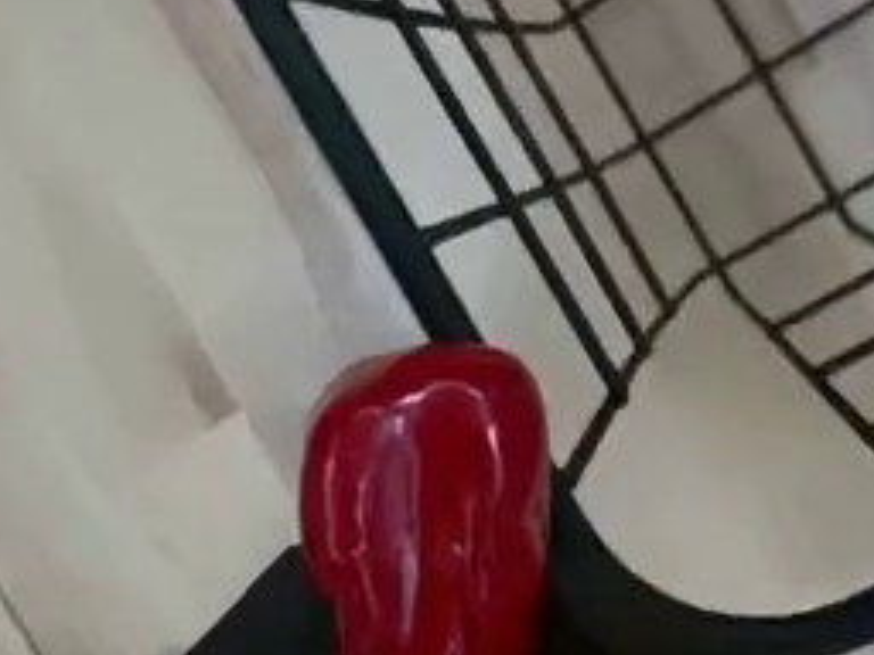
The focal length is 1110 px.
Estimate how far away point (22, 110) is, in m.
0.26
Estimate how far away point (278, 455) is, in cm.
26.2
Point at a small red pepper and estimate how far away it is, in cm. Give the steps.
Location: (428, 469)
Edges: (305, 544), (544, 544)
Apparent size = 544 - 305 = 239 px
True size ≈ 2.1 cm
Distance = focal length · true size / apparent size = 1110 · 2.1 / 239 = 9.8 cm
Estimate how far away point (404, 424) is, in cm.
9.6
